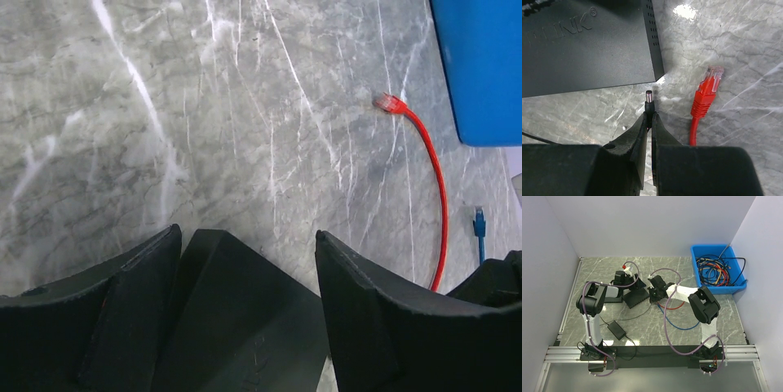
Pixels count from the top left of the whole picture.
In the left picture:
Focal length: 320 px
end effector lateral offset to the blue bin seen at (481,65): 26 centimeters to the right
